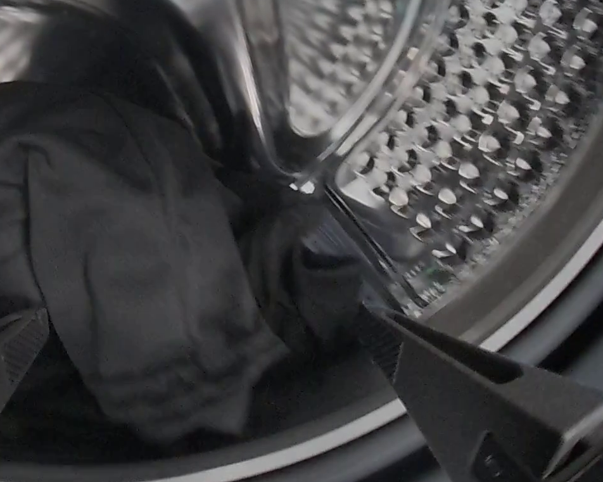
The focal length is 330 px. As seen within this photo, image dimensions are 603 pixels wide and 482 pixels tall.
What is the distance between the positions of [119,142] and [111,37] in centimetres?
10.9

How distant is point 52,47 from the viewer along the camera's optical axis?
0.145 meters

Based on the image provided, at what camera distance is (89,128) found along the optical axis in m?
0.104

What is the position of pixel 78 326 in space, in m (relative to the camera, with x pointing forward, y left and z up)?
(0.100, 0.074, -0.035)

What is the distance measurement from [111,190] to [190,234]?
0.114ft

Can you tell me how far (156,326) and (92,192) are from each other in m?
0.053

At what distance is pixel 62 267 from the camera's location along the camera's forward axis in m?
0.097

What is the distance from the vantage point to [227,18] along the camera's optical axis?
17.7 cm

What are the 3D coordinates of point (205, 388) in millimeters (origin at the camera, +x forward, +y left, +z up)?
(119, 32, -56)

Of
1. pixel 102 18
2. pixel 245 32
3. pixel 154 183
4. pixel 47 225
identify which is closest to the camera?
pixel 47 225

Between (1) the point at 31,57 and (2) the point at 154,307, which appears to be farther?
(1) the point at 31,57

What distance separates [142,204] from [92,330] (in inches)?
1.93

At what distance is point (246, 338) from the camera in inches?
5.29

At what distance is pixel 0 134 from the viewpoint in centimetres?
8.6

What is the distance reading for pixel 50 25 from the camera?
133 mm

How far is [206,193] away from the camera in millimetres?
134

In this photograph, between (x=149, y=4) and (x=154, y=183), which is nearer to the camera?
(x=154, y=183)
